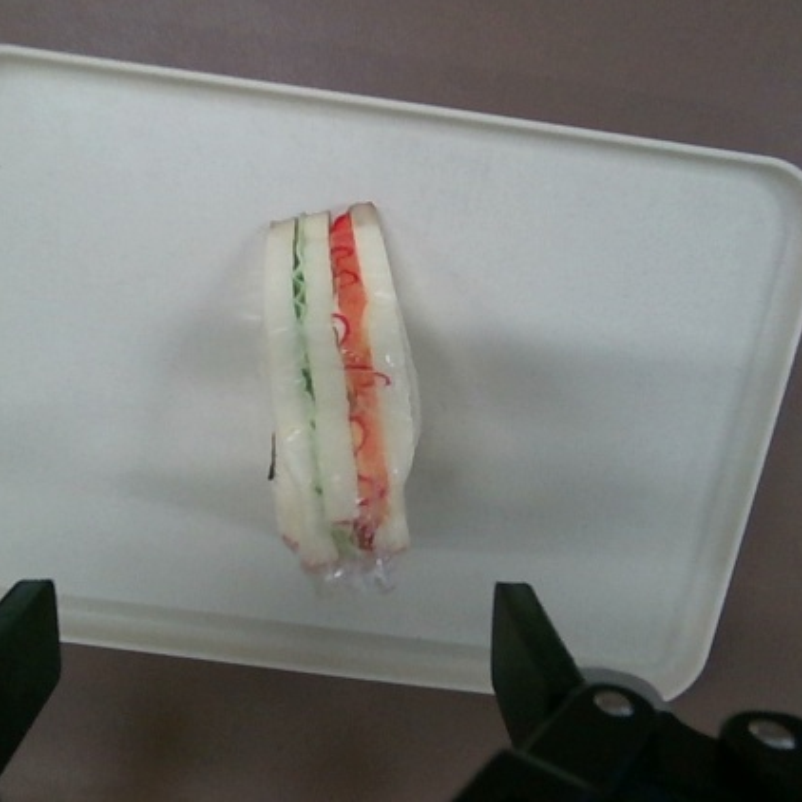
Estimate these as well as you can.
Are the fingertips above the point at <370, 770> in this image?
yes

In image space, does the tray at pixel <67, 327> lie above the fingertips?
yes

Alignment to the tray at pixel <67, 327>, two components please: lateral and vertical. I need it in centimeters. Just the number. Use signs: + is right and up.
(-11, 4)

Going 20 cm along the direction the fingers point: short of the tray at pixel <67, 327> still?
no

